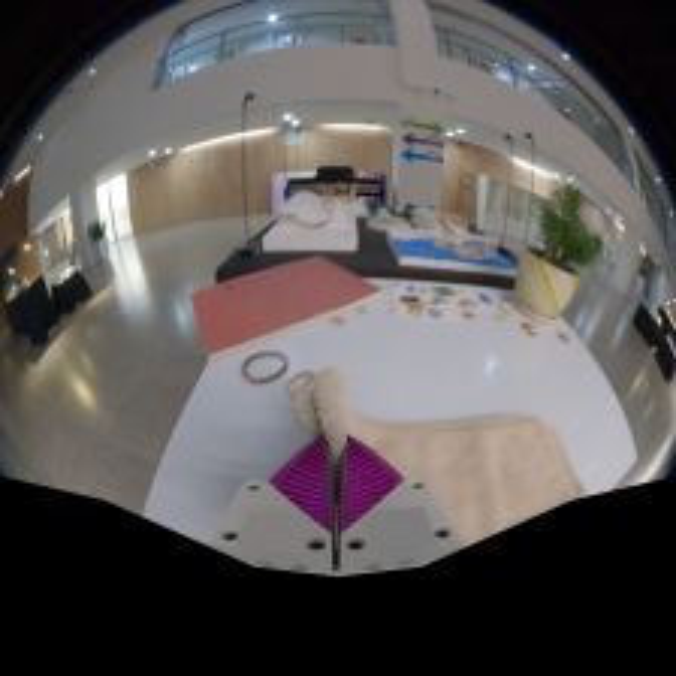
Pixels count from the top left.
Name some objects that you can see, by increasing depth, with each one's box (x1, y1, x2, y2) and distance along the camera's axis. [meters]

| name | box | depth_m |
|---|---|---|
| red board | [190, 257, 383, 359] | 0.488 |
| blue mat | [392, 238, 516, 269] | 0.832 |
| directional sign | [401, 148, 444, 163] | 2.760 |

